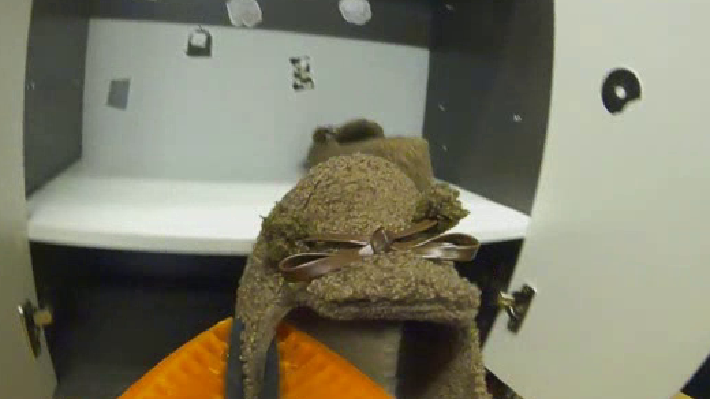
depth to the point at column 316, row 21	526 mm
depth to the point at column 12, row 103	203 mm
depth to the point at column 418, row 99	623 mm
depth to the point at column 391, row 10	558 mm
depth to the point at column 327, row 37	541 mm
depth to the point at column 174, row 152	529 mm
